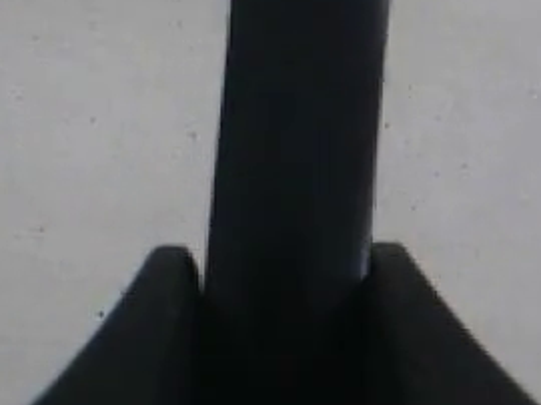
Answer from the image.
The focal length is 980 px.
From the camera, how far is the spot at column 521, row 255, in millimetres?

254 mm

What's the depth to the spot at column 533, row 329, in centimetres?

25.9 cm

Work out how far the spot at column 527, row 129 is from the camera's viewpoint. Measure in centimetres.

24.5 cm

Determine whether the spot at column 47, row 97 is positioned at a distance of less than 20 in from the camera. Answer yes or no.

Yes

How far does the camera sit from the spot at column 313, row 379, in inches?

3.6 in

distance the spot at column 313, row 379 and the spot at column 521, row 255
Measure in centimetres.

17.4 cm

